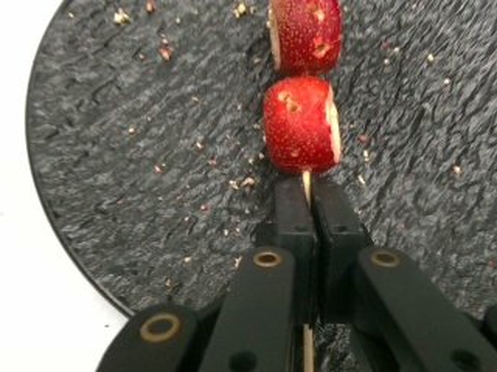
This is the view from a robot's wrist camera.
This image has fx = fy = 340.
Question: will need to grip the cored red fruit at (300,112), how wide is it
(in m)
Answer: 0.021m

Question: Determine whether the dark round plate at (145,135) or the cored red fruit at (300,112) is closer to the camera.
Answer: the cored red fruit

